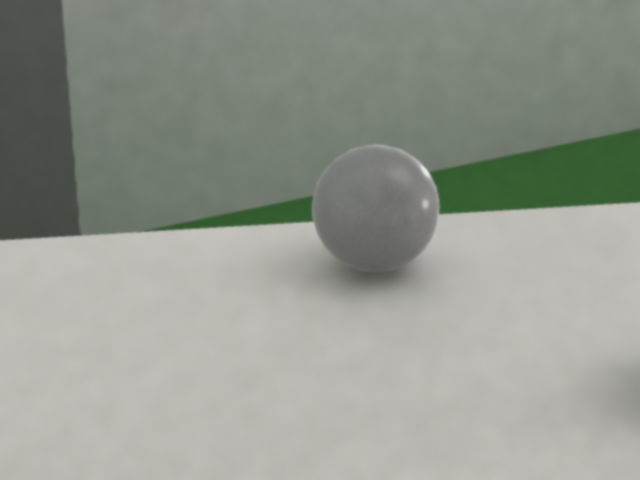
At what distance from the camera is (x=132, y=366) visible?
36.1 cm

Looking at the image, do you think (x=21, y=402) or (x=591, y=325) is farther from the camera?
(x=591, y=325)

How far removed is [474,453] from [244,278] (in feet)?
0.406

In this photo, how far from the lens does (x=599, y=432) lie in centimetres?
33.0

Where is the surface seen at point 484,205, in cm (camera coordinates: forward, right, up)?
(438.6, 58.2, 12.2)

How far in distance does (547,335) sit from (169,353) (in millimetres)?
115

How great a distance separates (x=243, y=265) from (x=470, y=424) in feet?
0.399

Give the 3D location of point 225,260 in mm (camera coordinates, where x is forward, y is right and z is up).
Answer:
(430, -33, -7)

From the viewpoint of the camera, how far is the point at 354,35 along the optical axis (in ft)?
14.155

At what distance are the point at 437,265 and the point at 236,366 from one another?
0.096m

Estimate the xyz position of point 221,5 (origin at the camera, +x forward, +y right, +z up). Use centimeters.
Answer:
(401.8, -31.9, 76.0)

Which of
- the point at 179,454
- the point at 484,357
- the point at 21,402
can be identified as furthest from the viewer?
the point at 484,357

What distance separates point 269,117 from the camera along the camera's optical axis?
4.258 metres

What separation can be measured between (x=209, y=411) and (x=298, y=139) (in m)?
4.030

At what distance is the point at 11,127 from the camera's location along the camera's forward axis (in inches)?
126.71

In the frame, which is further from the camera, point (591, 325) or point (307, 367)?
point (591, 325)

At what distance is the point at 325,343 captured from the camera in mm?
375

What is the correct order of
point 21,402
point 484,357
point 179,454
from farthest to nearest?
point 484,357 → point 21,402 → point 179,454

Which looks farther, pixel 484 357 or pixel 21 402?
pixel 484 357

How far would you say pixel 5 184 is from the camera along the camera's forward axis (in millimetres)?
3277

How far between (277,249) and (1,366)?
11.5cm

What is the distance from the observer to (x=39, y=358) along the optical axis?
14.40 inches

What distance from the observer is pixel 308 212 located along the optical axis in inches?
170.05
